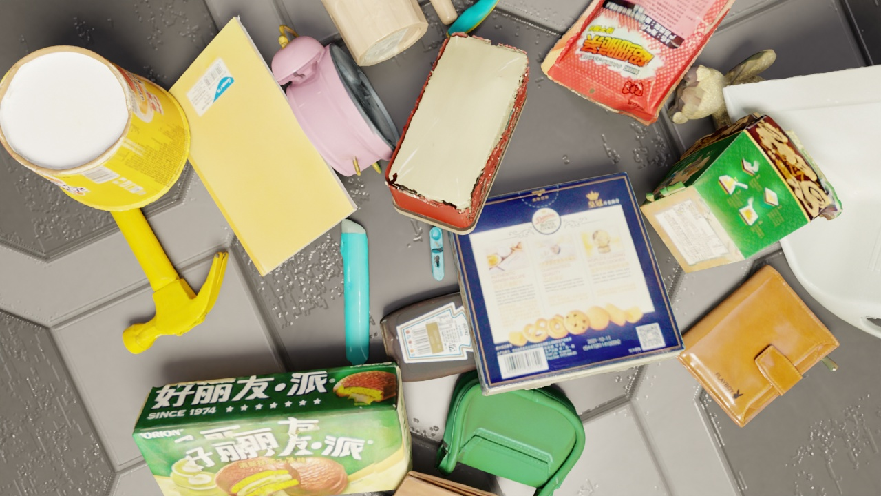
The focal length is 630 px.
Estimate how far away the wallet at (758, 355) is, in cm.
63.7
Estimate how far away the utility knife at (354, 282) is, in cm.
64.6
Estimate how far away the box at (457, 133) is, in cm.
57.8
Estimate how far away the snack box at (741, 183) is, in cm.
57.4
